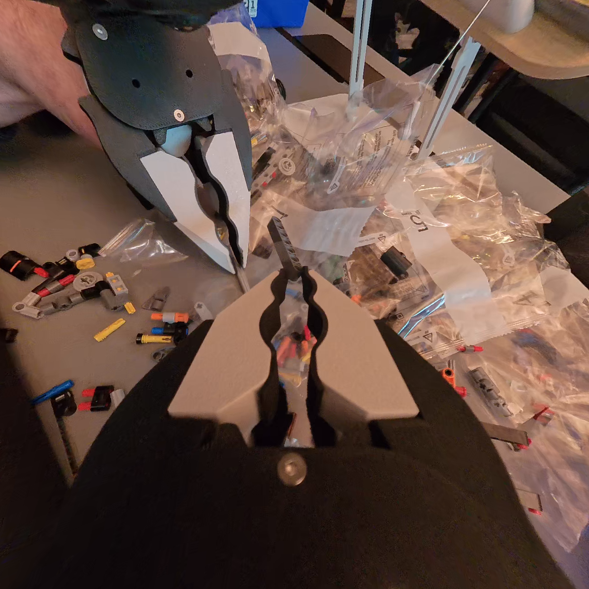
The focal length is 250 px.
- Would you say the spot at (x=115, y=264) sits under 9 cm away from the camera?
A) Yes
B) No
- B
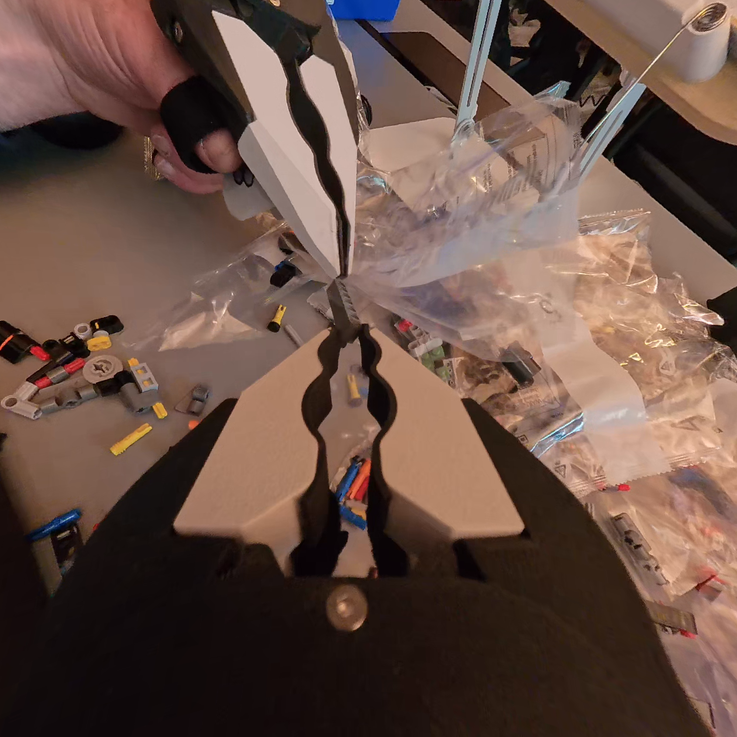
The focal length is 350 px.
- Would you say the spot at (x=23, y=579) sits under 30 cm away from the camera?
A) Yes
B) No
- A
